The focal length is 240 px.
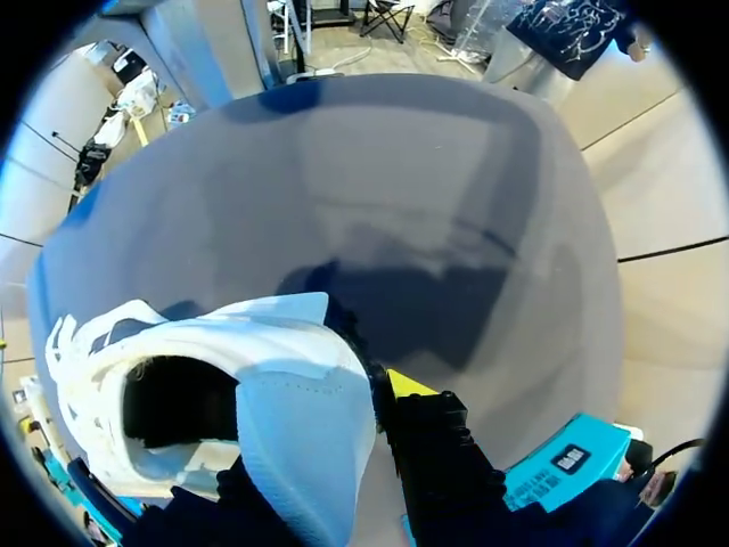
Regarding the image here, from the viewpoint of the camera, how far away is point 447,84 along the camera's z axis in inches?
11.11

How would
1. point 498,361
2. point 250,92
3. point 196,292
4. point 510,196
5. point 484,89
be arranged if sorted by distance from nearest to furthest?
point 196,292
point 498,361
point 510,196
point 484,89
point 250,92

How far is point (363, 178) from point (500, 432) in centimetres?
36.9

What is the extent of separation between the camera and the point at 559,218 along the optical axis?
28.1cm

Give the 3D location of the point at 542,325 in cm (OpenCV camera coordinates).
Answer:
(24.7, 6.4, 25.8)

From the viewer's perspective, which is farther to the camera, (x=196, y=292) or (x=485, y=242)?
(x=485, y=242)

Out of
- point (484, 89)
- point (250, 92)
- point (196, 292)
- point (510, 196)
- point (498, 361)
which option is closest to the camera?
point (196, 292)

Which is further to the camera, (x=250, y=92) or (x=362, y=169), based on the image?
(x=250, y=92)

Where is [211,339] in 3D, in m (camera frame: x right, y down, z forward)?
(-0.057, 0.022, 0.076)

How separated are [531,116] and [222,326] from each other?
22.08 inches

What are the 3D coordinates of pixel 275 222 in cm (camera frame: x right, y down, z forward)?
(-9.1, -5.9, 23.5)

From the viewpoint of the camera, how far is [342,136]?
252 mm

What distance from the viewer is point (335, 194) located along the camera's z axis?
244 mm

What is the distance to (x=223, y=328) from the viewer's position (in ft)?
0.264

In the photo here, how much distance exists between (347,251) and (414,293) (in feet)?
0.261

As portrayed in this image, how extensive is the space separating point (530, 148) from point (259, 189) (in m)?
0.420

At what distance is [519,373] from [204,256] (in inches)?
16.03

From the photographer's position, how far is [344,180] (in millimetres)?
247

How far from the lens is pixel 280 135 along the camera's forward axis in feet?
0.801

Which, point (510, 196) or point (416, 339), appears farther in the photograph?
point (510, 196)

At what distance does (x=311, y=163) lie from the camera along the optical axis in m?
0.245

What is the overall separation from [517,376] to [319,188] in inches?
13.14

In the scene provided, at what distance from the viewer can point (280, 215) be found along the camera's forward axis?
23.6cm
